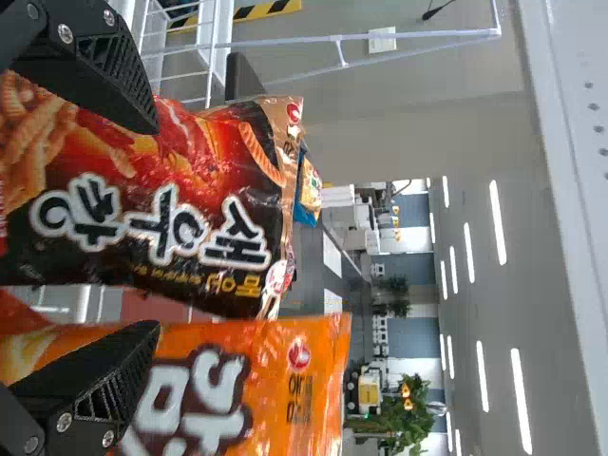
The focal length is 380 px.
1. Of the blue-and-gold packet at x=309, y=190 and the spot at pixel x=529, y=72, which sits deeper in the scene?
The blue-and-gold packet at x=309, y=190
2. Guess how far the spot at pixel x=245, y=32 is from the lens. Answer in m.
Approx. 1.85 m
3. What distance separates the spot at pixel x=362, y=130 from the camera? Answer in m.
Approx. 1.69 m
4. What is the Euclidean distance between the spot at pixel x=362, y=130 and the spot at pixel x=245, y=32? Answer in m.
Approx. 0.78 m
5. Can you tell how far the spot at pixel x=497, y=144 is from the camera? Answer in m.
Approx. 1.84 m
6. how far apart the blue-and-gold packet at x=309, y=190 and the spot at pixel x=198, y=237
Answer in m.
Approx. 1.25 m
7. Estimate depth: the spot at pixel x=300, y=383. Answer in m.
Approx. 0.21 m
